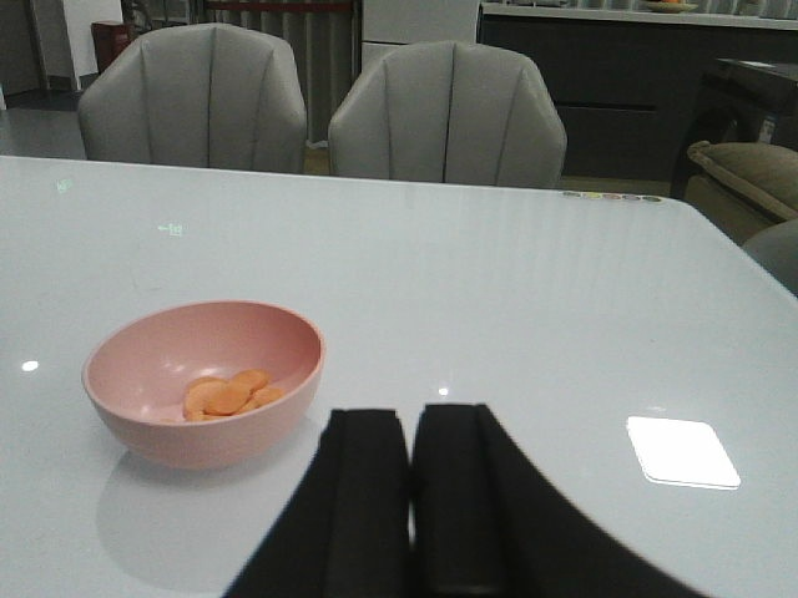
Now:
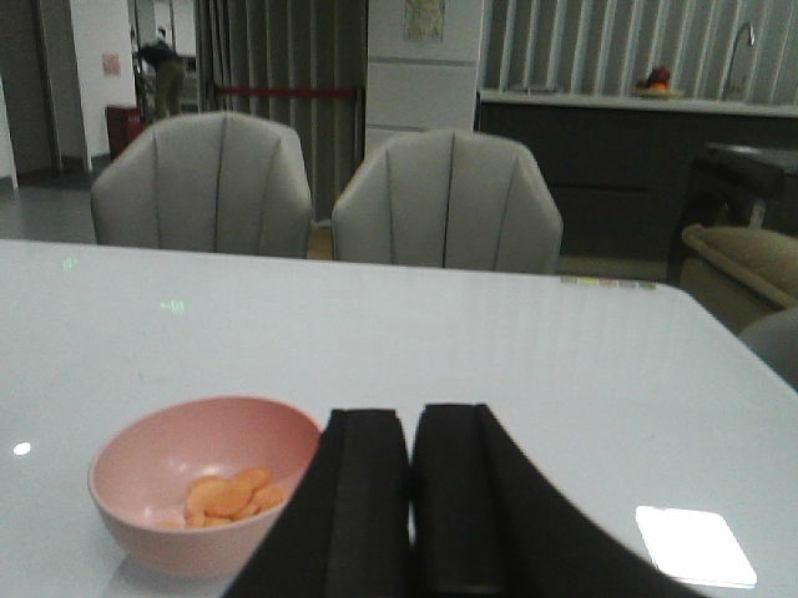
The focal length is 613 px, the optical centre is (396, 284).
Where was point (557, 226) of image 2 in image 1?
[561, 141]
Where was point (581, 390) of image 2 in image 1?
[581, 299]
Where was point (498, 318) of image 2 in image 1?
[498, 231]
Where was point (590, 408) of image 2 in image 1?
[589, 316]
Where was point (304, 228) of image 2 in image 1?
[300, 144]
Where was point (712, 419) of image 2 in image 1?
[712, 326]
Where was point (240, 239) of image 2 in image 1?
[234, 157]
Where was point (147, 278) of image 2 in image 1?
[140, 192]
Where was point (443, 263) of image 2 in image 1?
[443, 178]
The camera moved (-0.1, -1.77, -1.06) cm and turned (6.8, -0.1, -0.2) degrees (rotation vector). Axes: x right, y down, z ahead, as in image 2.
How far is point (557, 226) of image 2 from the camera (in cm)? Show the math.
Match in image 1: (561, 141)
Lens distortion: small
Without the rotation = (561, 141) rotated by (-6.8, 0.1, 0.2) degrees = (559, 217)
Parallax in y = 217 - 226 = -9 px, too small to triangulate
Depth ≈ 120.3 cm
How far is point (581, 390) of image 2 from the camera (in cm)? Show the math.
Match in image 1: (581, 299)
Lens distortion: small
Without the rotation = (581, 299) rotated by (-6.8, 0.1, 0.2) degrees = (584, 373)
Parallax in y = 373 - 390 = -17 px
Pixels from centre = 373 - 284 = 89 px
Depth = (focal length * move down - pixels from centre * move ahead) / parallax = (613 * (-1.77) - 89 * (-1.06)) / (-17) = (-1085.01 - (-94.34)) / (-17) = -990.67 / (-17) = 58.3 cm
